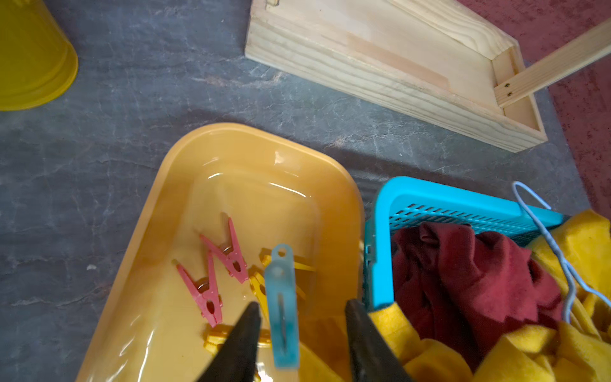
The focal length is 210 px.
I wonder if pixel (468, 248) is further away from the camera than pixel (542, 230). Reply YES or NO. NO
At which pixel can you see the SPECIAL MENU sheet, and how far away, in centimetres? SPECIAL MENU sheet not visible
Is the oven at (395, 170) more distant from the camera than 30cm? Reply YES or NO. Oven not found
Any yellow tray in view? Reply YES or NO. YES
